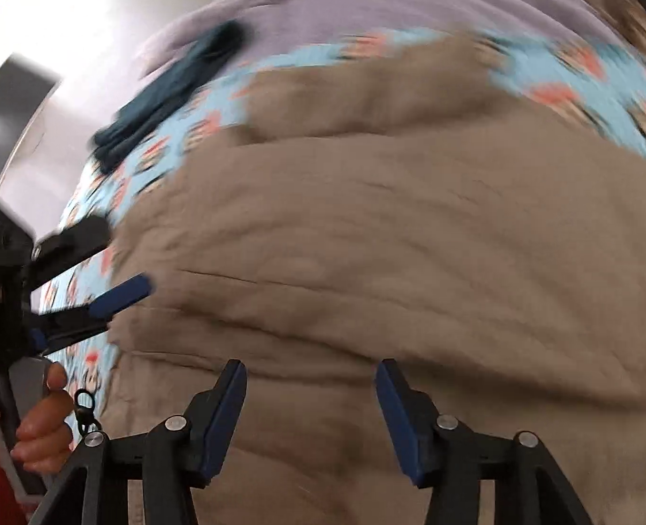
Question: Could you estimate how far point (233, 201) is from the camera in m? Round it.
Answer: 0.20 metres

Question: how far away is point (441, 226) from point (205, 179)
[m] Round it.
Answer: 0.19 metres

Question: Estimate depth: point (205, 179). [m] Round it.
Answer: 0.23 metres

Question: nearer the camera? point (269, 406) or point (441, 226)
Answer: Point (441, 226)

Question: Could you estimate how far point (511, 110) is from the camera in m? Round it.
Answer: 0.15 metres

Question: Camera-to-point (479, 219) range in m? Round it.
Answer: 0.12 metres

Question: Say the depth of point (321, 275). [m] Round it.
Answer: 0.14 metres

